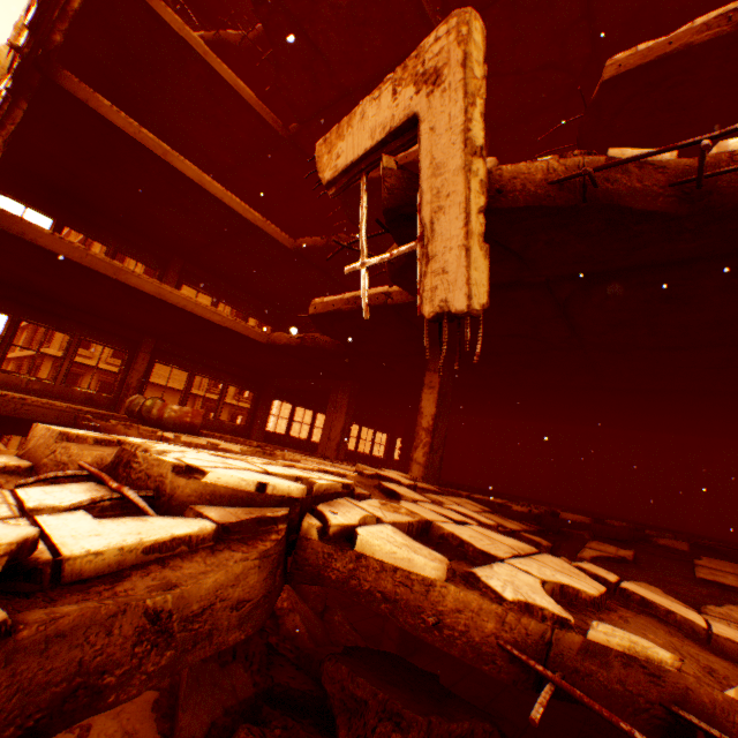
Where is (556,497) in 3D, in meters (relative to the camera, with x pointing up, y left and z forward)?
(-4.30, -6.26, 12.33)

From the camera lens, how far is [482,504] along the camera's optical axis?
572cm

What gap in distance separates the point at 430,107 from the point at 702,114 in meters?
5.67

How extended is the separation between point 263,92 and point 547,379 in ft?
43.6

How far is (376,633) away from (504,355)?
5.96 meters

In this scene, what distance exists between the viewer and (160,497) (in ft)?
6.34

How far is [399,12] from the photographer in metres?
7.30

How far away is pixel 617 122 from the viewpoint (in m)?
5.59

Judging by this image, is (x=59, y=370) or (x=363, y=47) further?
(x=59, y=370)

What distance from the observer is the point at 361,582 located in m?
2.03

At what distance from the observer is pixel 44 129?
8.12 meters

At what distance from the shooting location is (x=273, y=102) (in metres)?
13.2

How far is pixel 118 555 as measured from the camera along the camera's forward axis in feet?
4.31

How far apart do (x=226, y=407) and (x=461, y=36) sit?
3302 centimetres

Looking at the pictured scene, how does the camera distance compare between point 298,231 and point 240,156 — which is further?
point 298,231

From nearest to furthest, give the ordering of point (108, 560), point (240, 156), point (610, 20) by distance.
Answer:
point (108, 560)
point (610, 20)
point (240, 156)

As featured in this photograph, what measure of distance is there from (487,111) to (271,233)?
629cm

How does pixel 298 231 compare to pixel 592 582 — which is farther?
pixel 298 231

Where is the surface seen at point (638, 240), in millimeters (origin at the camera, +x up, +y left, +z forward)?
(1100, -2305, 3158)

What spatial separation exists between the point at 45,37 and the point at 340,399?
1035cm

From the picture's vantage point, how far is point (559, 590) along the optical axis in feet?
7.77

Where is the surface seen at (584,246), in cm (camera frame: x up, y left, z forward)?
(109, -191, 327)

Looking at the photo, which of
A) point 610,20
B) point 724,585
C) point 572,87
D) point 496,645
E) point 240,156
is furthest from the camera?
point 240,156
